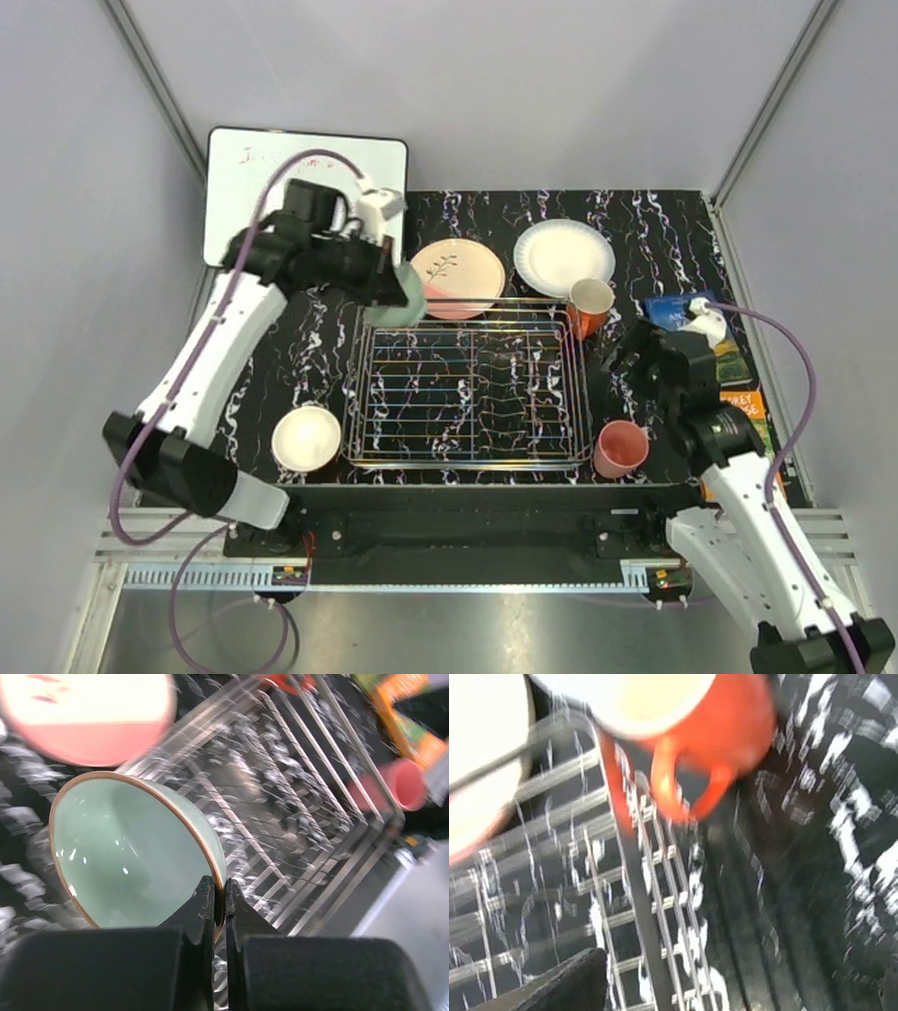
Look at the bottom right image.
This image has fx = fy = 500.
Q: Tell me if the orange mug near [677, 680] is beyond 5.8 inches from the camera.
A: yes
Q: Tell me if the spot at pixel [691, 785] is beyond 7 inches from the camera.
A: yes
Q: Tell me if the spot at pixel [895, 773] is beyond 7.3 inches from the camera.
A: yes
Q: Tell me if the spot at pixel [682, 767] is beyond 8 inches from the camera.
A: yes
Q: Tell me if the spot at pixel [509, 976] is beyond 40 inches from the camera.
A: no
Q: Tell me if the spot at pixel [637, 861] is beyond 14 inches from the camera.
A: no
